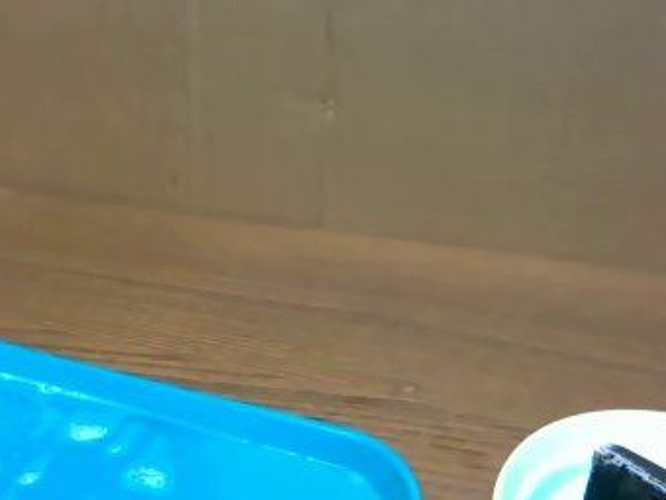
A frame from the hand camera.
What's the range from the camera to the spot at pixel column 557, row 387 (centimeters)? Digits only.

43.2

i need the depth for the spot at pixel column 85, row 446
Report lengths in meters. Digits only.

0.352

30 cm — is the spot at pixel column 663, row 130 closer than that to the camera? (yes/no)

No.

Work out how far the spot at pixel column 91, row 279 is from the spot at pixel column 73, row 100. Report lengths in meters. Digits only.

0.243

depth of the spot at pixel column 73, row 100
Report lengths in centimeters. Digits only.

67.1

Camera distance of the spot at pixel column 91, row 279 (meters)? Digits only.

0.536

